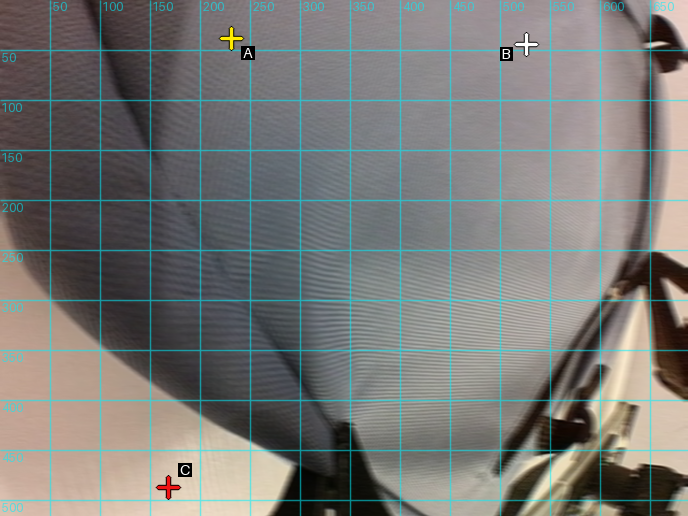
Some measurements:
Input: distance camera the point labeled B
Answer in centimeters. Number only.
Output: 12.1
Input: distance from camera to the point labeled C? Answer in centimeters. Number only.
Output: 9.6
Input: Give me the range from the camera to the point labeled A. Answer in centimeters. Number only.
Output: 7.1
